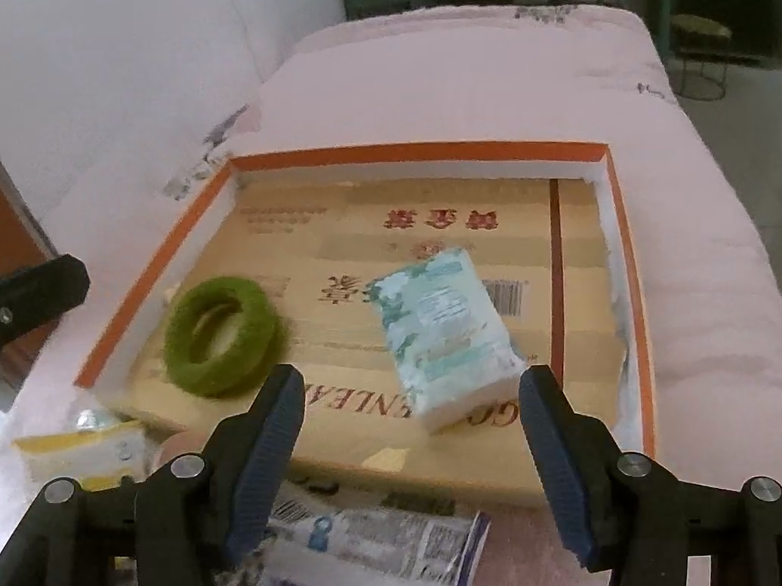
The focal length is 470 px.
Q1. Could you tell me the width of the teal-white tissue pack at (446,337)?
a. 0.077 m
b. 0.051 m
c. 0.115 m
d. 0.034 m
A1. b

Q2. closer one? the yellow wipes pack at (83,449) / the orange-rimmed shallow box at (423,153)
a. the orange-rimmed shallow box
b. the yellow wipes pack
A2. b

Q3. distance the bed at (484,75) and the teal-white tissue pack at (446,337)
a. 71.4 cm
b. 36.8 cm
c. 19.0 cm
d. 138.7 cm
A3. b

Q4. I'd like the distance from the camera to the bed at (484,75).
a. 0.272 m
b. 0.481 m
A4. b

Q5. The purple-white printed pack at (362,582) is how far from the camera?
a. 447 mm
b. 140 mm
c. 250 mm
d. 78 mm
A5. b

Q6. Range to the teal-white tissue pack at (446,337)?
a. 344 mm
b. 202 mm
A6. b

